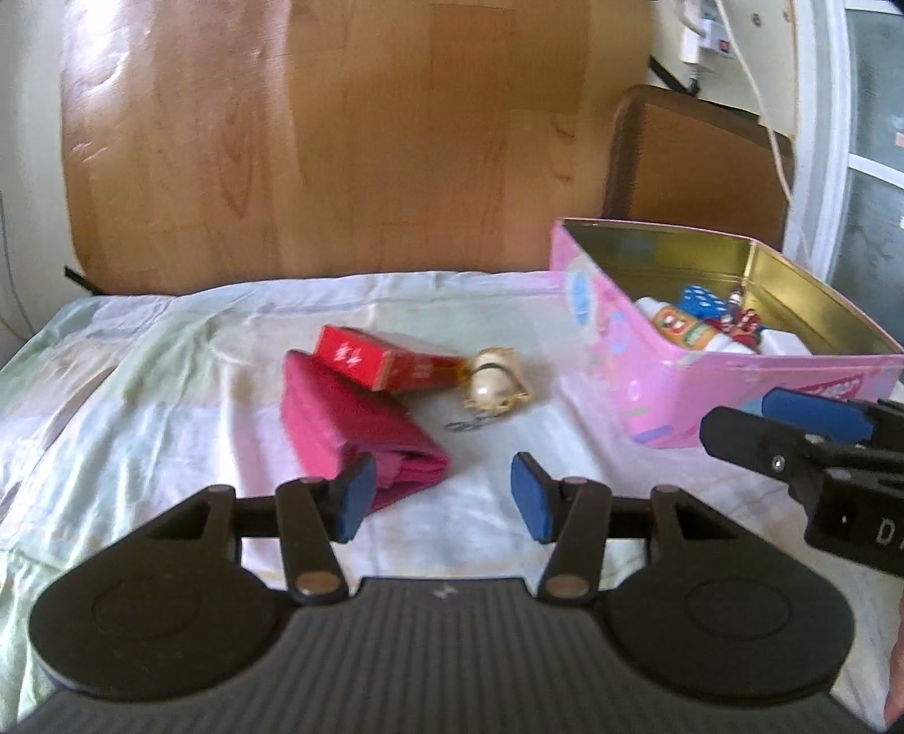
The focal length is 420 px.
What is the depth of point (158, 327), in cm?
36.2
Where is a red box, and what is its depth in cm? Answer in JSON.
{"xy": [396, 363], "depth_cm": 23.2}
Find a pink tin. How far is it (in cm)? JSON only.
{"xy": [664, 385], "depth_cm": 21.8}
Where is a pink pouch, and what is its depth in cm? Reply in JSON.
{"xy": [334, 422], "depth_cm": 19.1}
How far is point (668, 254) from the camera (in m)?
0.47
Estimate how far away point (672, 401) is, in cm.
21.9
